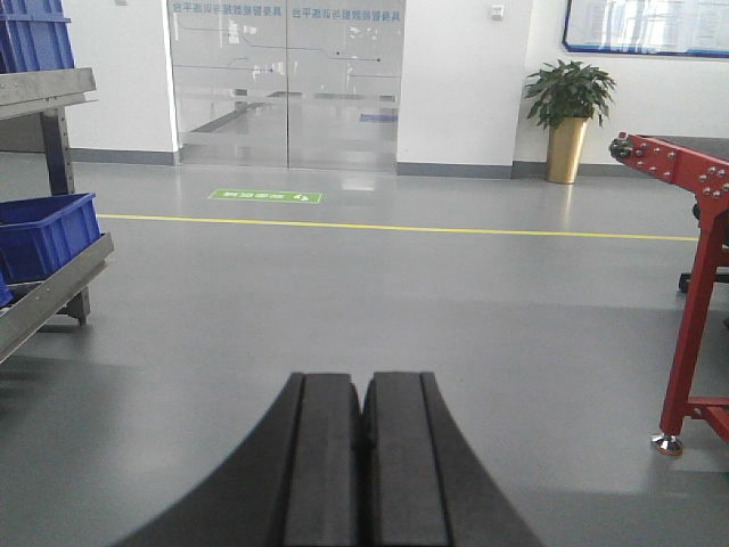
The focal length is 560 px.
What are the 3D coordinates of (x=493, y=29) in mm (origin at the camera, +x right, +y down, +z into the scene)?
(1066, -1659, 4315)

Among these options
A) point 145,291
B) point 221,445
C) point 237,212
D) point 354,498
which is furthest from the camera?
point 237,212

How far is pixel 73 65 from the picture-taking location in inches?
70.04

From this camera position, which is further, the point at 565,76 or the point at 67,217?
the point at 565,76

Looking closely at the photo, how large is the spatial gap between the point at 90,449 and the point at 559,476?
121.4 centimetres

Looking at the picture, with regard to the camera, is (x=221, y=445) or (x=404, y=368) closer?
(x=221, y=445)

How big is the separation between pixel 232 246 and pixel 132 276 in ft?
1.804

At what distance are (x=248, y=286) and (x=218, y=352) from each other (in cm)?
55.5

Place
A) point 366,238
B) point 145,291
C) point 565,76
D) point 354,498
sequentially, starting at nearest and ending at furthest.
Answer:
point 354,498 → point 145,291 → point 366,238 → point 565,76

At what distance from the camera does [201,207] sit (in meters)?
3.598

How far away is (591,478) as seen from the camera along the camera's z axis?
1.453 meters

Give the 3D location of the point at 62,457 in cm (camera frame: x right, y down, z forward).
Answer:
(-74.4, 53.7, 145.0)

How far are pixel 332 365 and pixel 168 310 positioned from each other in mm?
764

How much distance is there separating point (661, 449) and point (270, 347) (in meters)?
1.226

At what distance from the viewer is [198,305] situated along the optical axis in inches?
89.81

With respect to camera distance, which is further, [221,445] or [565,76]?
[565,76]

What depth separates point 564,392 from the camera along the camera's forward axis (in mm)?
1786

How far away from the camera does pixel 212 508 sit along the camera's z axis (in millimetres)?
82

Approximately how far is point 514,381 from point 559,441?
28.3 centimetres

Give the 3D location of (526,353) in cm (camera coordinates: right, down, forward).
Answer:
(61.2, 37.5, 200.0)

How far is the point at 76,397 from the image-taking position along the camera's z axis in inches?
66.70

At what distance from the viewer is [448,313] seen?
7.435 ft

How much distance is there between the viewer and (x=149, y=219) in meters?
3.339
